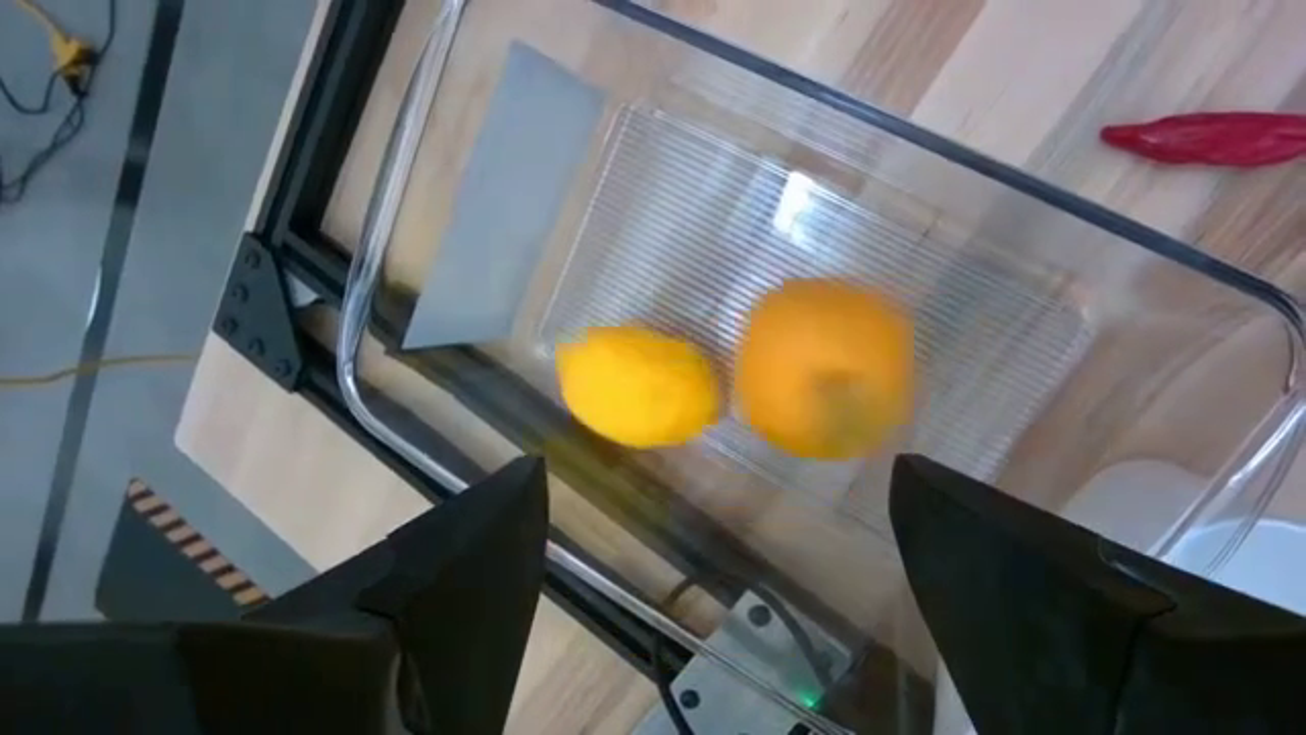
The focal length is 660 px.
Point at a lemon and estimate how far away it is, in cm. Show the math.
Location: (637, 384)
Edge pixels: (560, 394), (716, 377)
Apparent size = √((716 - 560)² + (394 - 377)²) = 157 px
Actual size ≈ 6.3 cm
Depth = focal length · actual size / apparent size = 660 · 6.3 / 157 = 26.5 cm
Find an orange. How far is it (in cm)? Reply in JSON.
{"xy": [821, 368], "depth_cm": 21.3}
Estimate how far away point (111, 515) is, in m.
1.761
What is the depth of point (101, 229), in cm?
157.8
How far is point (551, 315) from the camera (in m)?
0.306
